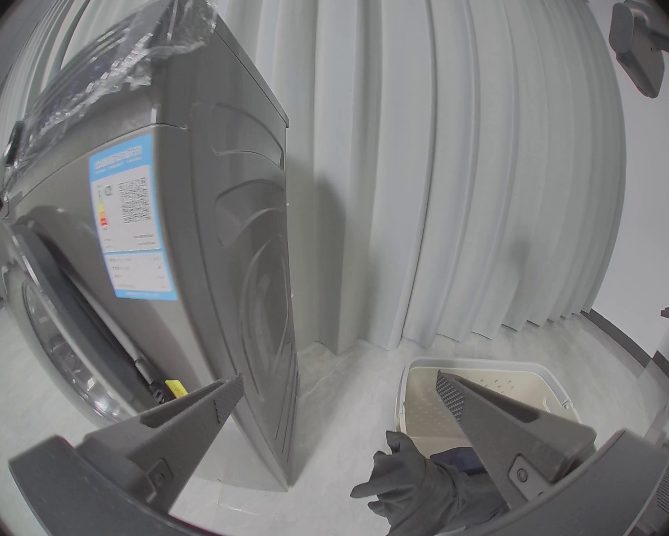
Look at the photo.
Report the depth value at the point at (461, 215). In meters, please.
Depth: 0.632 m.
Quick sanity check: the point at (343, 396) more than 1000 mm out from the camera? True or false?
False
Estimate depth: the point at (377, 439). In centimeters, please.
Somewhere near 50.2 cm.
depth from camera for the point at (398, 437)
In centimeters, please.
24.2 cm.
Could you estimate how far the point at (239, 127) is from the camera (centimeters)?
Maybe 18.2 cm.
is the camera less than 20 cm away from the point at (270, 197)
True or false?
False
